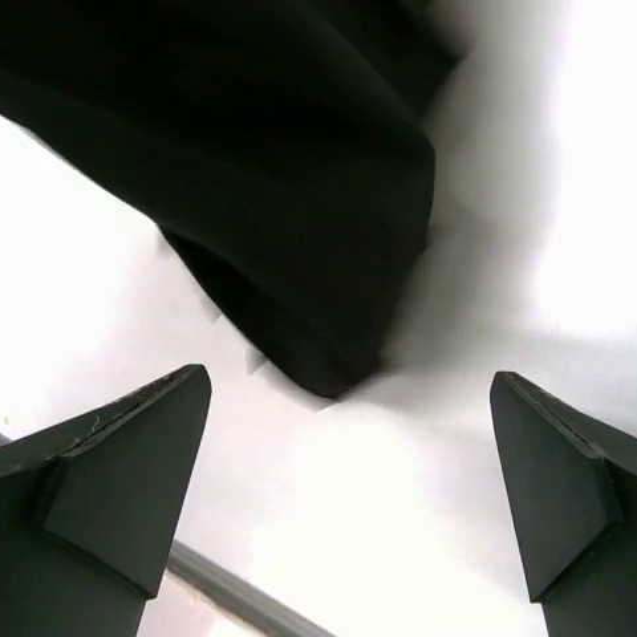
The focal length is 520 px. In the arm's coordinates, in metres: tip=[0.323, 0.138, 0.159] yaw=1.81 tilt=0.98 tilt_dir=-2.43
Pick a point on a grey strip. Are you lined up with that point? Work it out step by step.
Grey strip: pixel (230, 593)
Where the gripper would land, going straight down: (515, 346)
Error right in the picture ~ -0.232 m
Error up in the picture ~ -0.216 m
Picture right, in the arm's axes = (cos(yaw), sin(yaw)) = (cos(1.81), sin(1.81)) = (-0.237, 0.972)
Picture up, in the arm's axes = (-sin(yaw), cos(yaw)) = (-0.972, -0.237)
Move = error right * picture right + error up * picture up = -0.232 * (-0.237, 0.972) + (-0.216) * (-0.972, -0.237) = (0.265, -0.174) m
Goal = tip + move = (0.323, 0.138) + (0.265, -0.174) = (0.588, -0.036) m
Distance to move = sqrt(0.265**2 + (-0.174)**2) = 0.317 m
Lined up (within 0.02 m)? 0.317 >= 0.02, so no
